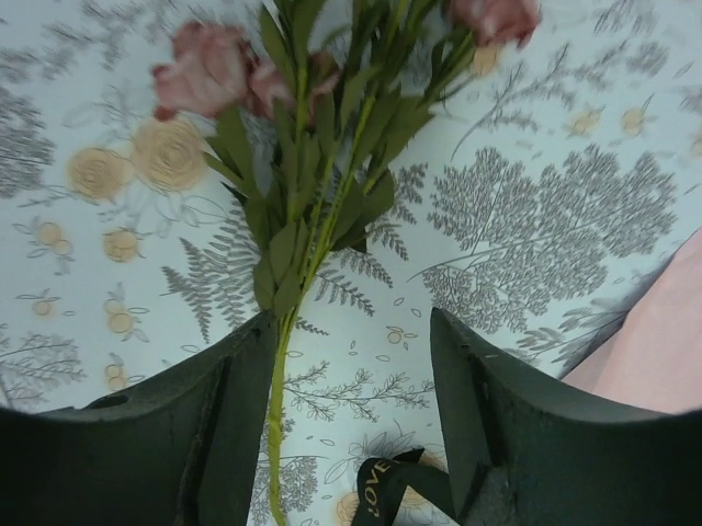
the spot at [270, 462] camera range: 26 centimetres
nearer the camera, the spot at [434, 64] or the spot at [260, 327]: the spot at [260, 327]
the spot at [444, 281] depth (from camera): 25 centimetres
